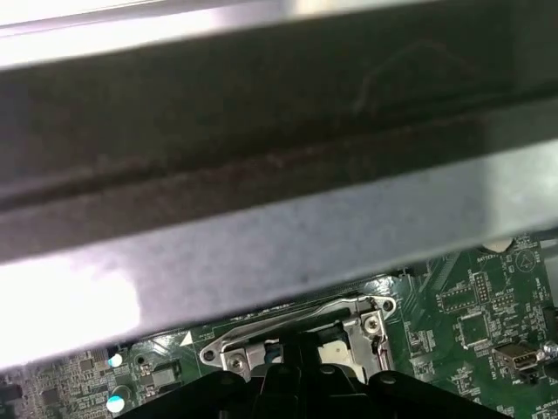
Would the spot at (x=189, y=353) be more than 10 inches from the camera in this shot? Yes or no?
no
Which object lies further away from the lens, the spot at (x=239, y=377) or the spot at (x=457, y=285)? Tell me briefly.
It would be the spot at (x=457, y=285).
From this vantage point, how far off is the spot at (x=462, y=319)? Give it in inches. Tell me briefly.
That's 7.4 inches.
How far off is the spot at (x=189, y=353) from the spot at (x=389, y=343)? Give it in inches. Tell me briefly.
Around 4.1 inches.
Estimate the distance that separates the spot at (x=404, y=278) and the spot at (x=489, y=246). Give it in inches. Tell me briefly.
1.9 inches
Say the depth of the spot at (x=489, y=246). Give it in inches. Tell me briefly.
The depth is 7.2 inches.
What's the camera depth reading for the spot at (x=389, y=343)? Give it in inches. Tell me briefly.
That's 7.2 inches.
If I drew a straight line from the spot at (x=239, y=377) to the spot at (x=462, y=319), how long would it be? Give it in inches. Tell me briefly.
My estimate is 5.6 inches.
